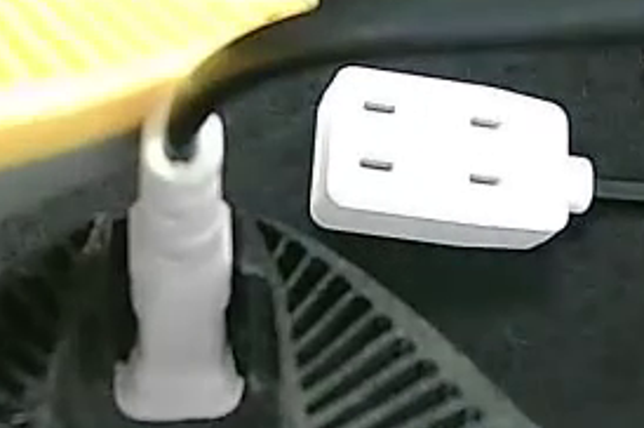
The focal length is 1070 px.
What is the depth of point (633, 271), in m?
0.218
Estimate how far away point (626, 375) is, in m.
0.210
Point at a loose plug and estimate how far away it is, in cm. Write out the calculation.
Pixel: (179, 339)
Endpoints: (128, 266), (233, 266)
Span in pixels = 233 - 128 = 105 px
Actual span ≈ 1.2 cm
Depth = focal length * actual span / span in pixels = 1070 * 1.2 / 105 = 12.2 cm
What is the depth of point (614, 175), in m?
0.226
